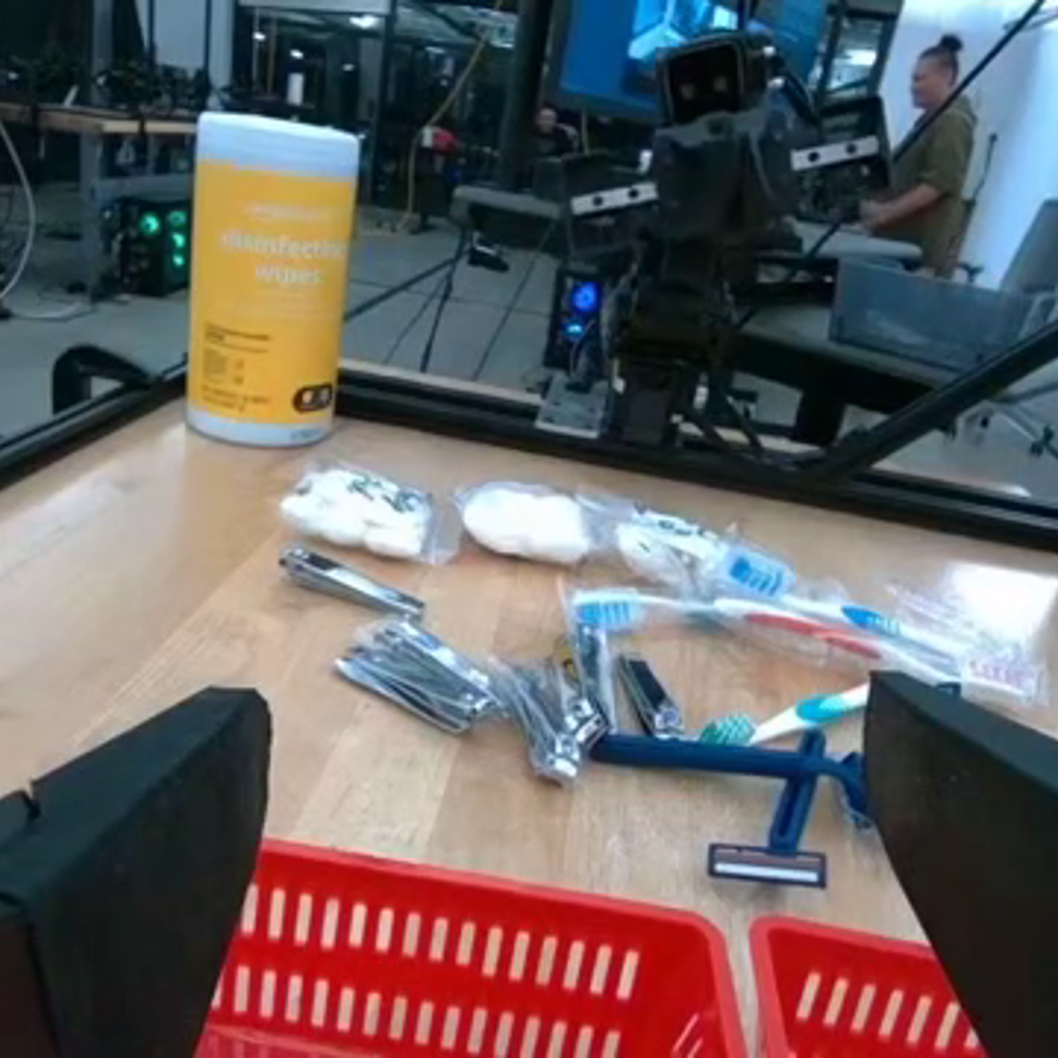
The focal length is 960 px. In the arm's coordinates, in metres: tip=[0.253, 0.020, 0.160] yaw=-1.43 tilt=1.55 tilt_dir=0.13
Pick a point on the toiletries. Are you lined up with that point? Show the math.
Toiletries: at (636, 671)
Where the gripper would land if lowered vertically: below the picture
Offset right in the picture ≈ 0.085 m
Offset up in the picture ≈ 0.295 m
Picture right, in the arm's axes = (cos(yaw), sin(yaw)) = (cos(-1.43), sin(-1.43)) = (0.140, -0.990)
Picture up, in the arm's axes = (-sin(yaw), cos(yaw)) = (0.990, 0.140)
Move = offset right × picture right + offset up × picture up = 0.085 × (0.140, -0.990) + 0.295 × (0.990, 0.140) = (0.304, -0.043) m
Goal = tip + move = (0.253, 0.020) + (0.304, -0.043) = (0.557, -0.023) m
Distance to move = √(0.304² + (-0.043)²) = 0.307 m
Lined up (within 0.02 m)? 0.307 ≥ 0.02, so no
